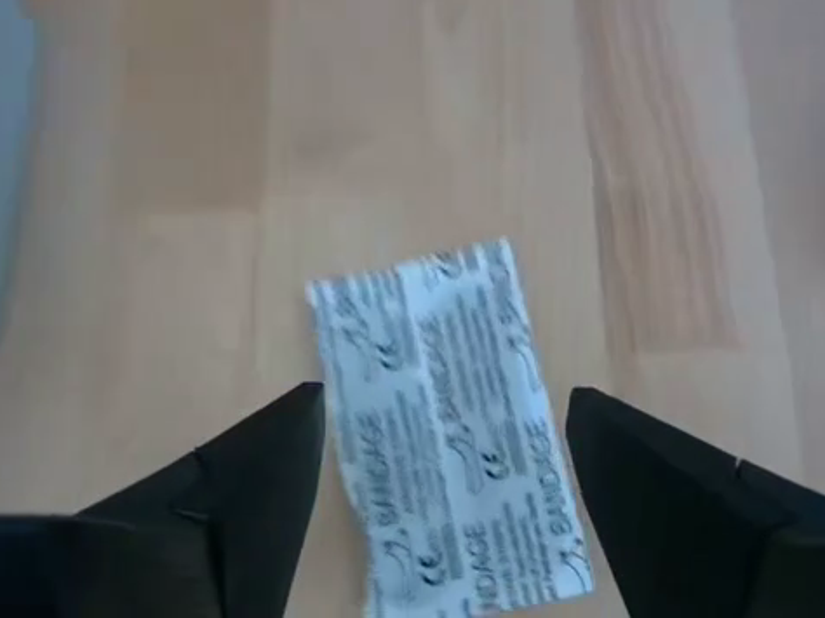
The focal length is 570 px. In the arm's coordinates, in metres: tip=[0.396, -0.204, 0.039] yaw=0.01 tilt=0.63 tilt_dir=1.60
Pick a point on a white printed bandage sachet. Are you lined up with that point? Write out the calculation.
White printed bandage sachet: pixel (455, 477)
Spot straight below the gripper: (434, 424)
Gap right in the picture ~ 0.005 m
Gap up in the picture ~ -0.014 m
Picture right, in the arm's axes = (cos(yaw), sin(yaw)) = (cos(0.01), sin(0.01)) = (1.000, 0.010)
Picture up, in the arm's axes = (-sin(yaw), cos(yaw)) = (-0.010, 1.000)
Move = gap right * picture right + gap up * picture up = 0.005 * (1.000, 0.010) + (-0.014) * (-0.010, 1.000) = (0.005, -0.014) m
Target = tip + move = (0.396, -0.204) + (0.005, -0.014) = (0.401, -0.218) m
Distance to move = sqrt(0.005**2 + (-0.014)**2) = 0.015 m
Lined up (within 0.02 m)? 0.015 < 0.02, so yes
